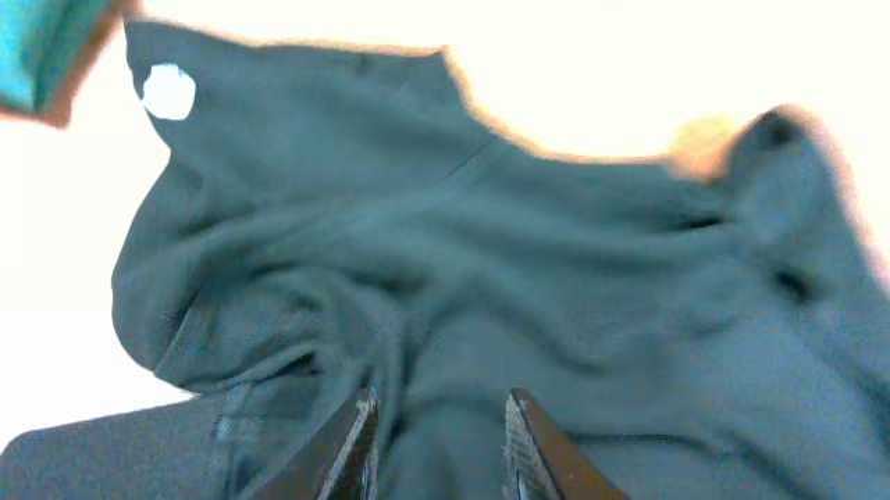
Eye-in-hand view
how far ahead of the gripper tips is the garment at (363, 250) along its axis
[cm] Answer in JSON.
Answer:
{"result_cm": 11.2}
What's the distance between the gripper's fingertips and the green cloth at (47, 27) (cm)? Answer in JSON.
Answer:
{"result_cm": 21.8}
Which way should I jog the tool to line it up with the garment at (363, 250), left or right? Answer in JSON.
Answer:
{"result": "left"}
